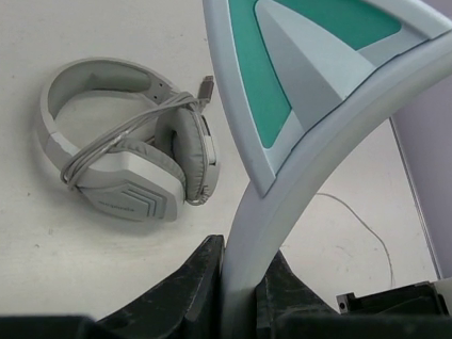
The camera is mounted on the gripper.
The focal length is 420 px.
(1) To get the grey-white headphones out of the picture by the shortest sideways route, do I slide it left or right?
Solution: left
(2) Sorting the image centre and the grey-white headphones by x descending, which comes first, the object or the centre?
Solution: the centre
